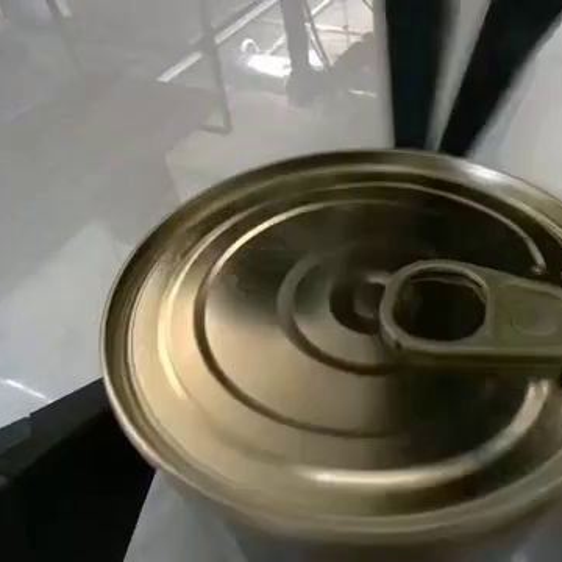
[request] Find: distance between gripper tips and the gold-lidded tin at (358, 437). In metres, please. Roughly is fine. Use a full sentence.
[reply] The gold-lidded tin at (358, 437) sits 0.03 m from the gripper's fingertips.
